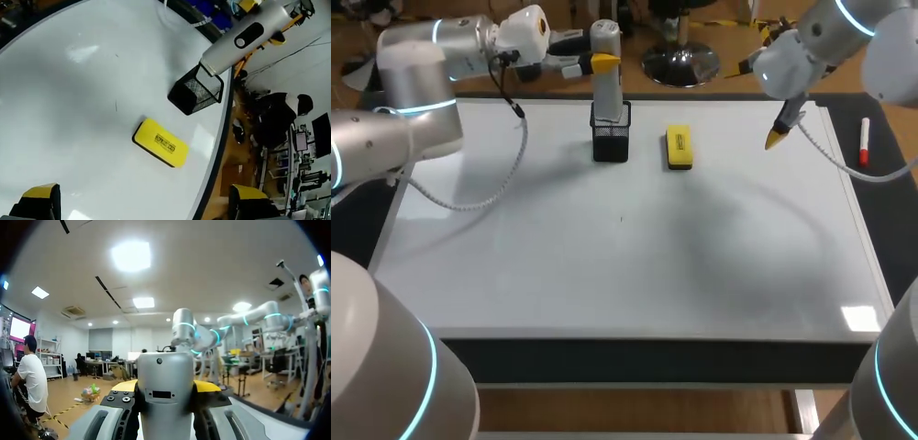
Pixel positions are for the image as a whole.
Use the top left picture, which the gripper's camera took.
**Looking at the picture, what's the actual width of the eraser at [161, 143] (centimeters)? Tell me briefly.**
Probably around 5.5 centimetres.

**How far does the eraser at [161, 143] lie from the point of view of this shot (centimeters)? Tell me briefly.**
About 27.0 centimetres.

